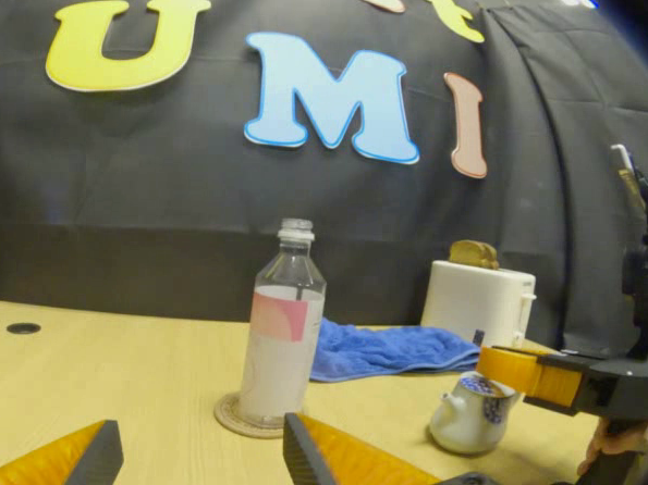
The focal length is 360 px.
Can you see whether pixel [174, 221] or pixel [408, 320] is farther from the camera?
pixel [408, 320]

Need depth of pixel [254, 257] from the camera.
67.1 centimeters

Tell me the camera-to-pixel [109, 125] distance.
54.6 centimeters

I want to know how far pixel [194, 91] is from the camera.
61.2 centimeters

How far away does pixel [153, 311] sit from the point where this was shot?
60.6 centimeters

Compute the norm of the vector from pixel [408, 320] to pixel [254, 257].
44.0 centimeters

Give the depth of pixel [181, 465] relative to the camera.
20.6 centimeters

